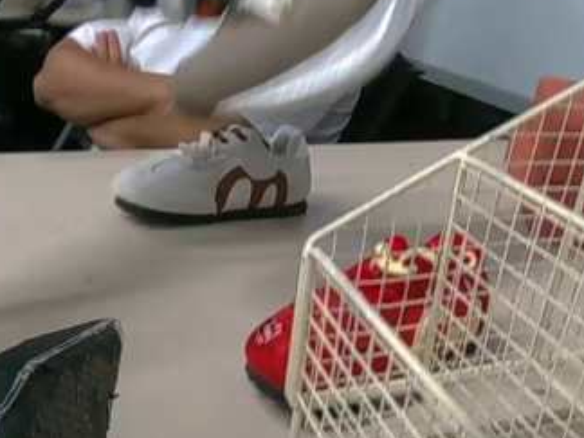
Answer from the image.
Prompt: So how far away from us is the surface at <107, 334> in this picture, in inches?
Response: 3.8

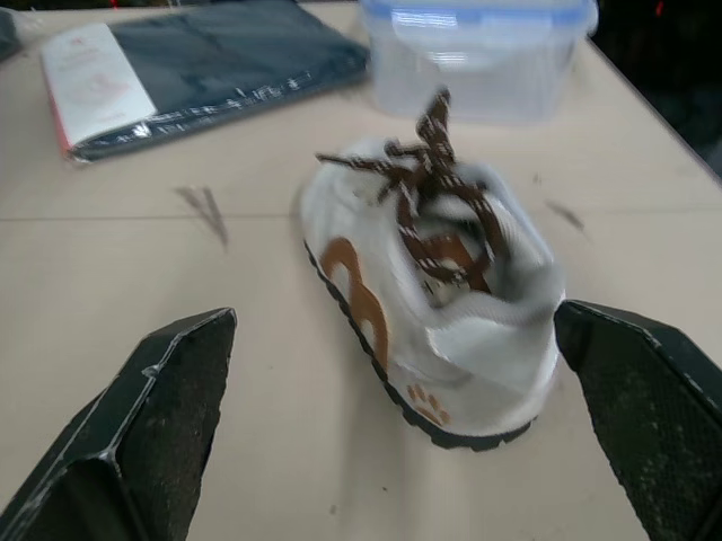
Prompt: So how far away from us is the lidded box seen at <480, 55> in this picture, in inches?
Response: 10.1

